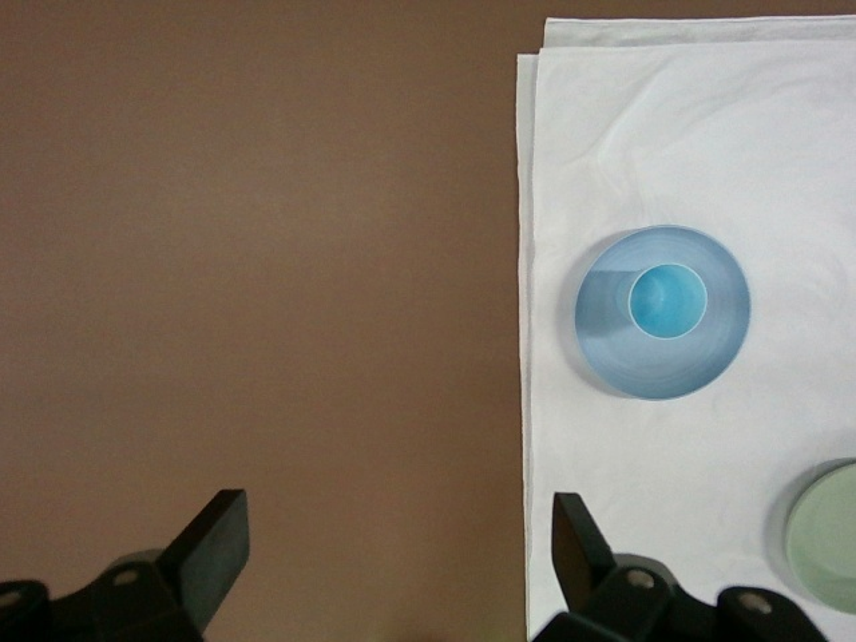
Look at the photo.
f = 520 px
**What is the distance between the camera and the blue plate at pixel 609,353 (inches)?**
23.5

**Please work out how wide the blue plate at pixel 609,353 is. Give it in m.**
0.199

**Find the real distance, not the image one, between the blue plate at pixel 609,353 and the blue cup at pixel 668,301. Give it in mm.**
87

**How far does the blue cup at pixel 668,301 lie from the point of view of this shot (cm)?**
58.1

